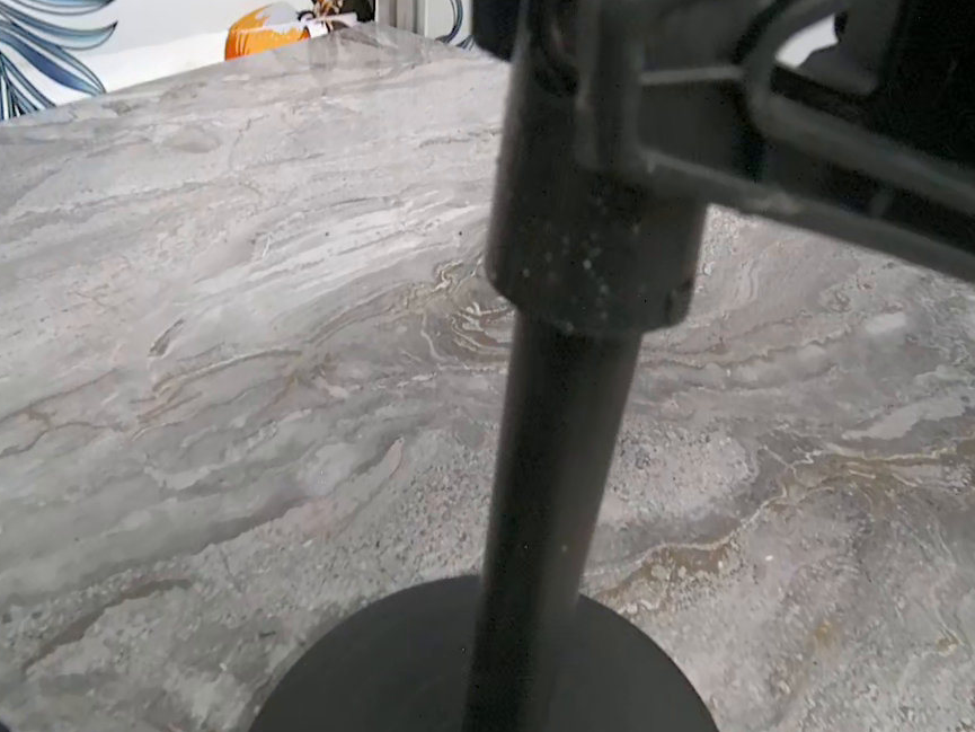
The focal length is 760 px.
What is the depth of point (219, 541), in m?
0.217
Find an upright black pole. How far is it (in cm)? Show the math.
Location: (552, 494)
Edge pixels: (483, 559), (581, 577)
Apparent span = √((581 - 483)² + (577 - 559)²) = 100 px
True span ≈ 1.4 cm
Distance = focal length × true span / apparent span = 760 × 1.4 / 100 = 10.6 cm
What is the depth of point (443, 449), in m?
0.259
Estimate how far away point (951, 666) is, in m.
0.221
